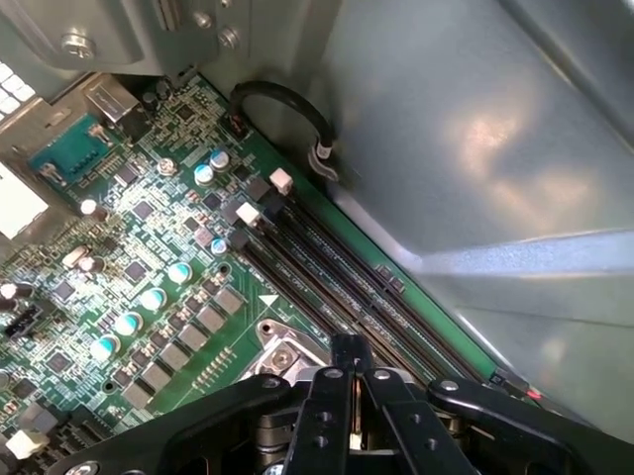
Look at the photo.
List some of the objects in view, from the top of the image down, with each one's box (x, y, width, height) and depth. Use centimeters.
green motherboard: [0, 76, 494, 369], 16.4 cm
black cable: [229, 81, 106, 78], 12.8 cm

